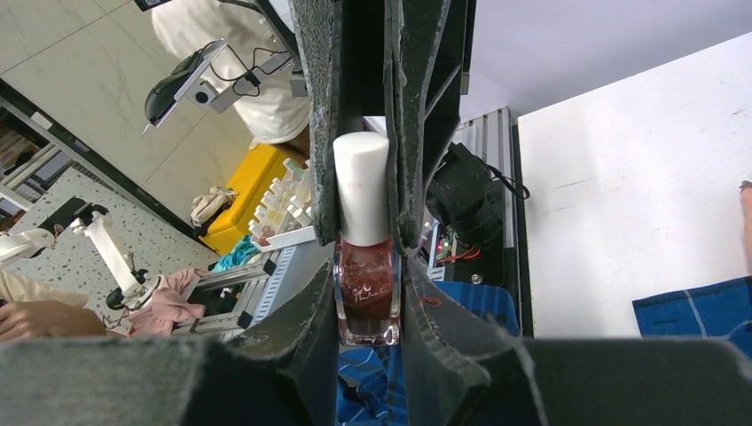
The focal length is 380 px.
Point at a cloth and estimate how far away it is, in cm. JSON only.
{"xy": [372, 404], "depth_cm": 41.8}
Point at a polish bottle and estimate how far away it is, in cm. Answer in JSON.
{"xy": [366, 257], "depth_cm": 11.1}
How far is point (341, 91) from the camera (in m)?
0.113
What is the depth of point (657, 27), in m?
0.574
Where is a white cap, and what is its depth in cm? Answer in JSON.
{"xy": [361, 148], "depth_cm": 9.9}
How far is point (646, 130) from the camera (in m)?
0.512
